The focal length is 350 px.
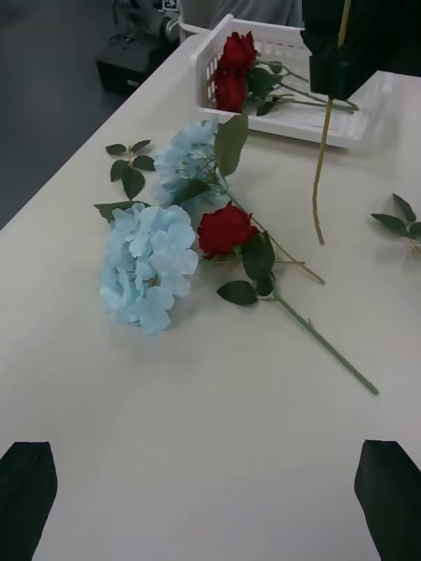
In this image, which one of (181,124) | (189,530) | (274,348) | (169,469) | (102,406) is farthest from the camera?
(181,124)

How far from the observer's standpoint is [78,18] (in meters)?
3.007

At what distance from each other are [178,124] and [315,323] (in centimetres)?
51.1

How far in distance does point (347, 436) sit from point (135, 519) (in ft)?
0.772

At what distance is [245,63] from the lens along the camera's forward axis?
66.9 centimetres

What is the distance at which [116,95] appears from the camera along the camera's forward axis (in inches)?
89.29

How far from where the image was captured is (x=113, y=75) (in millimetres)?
2185

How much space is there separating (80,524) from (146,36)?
272.7 centimetres

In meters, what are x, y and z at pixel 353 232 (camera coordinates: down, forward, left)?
(-0.076, 0.545, -0.229)

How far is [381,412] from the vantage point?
38.7cm

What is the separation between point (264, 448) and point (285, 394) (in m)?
0.064

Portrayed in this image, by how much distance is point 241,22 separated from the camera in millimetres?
762

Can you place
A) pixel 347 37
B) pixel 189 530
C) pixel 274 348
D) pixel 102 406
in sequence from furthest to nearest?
pixel 274 348 > pixel 102 406 > pixel 189 530 > pixel 347 37

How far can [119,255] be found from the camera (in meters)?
0.421

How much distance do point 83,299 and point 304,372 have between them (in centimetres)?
30.5

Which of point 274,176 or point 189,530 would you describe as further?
point 274,176

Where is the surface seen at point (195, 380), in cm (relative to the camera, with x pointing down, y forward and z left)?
(11.9, 40.8, 1.6)

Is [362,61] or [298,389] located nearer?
[362,61]

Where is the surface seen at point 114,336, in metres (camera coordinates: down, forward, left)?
(0.071, 0.441, 0.121)

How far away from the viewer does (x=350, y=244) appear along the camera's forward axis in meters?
0.531

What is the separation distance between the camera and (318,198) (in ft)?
1.938

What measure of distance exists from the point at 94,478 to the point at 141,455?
0.051 metres

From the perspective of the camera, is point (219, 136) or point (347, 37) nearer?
point (347, 37)
